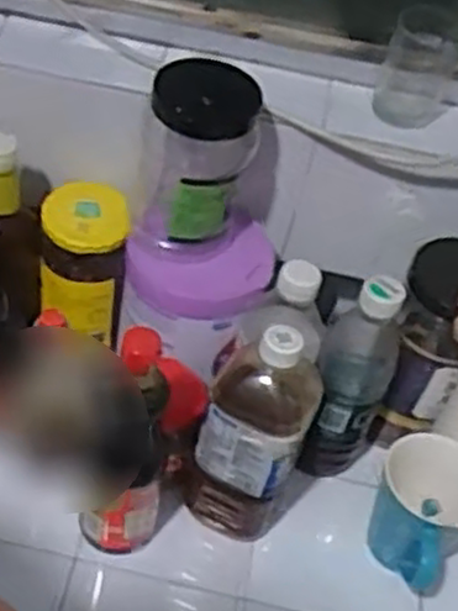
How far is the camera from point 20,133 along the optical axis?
0.812 metres

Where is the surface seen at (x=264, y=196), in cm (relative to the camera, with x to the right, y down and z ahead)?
(3.1, -9.7, 82.5)

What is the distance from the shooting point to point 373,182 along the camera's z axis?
2.628 ft

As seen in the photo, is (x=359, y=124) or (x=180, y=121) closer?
(x=180, y=121)

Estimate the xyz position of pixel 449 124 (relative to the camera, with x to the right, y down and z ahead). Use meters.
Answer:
(0.189, -0.156, 0.818)

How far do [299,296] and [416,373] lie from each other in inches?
6.13

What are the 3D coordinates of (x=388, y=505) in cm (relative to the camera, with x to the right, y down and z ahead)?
(13.4, 17.0, 77.1)

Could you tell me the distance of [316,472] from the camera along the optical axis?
0.843 meters

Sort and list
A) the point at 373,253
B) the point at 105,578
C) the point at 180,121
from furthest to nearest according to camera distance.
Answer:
the point at 373,253 > the point at 105,578 > the point at 180,121

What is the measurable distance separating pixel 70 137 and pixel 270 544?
0.500 meters

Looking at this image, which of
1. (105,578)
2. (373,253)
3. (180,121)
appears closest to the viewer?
(180,121)

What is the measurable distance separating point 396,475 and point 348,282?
0.202m

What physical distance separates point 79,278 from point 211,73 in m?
0.227

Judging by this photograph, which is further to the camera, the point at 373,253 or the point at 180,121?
the point at 373,253

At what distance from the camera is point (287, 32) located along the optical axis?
32.27 inches

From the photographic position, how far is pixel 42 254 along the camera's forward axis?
0.808 metres

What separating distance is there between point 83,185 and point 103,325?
0.451 ft

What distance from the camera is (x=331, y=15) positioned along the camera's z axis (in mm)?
815

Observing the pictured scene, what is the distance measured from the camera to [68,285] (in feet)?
2.720

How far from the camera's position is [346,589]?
950 mm

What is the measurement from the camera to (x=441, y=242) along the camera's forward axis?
81.4 centimetres

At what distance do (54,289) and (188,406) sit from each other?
7.21 inches
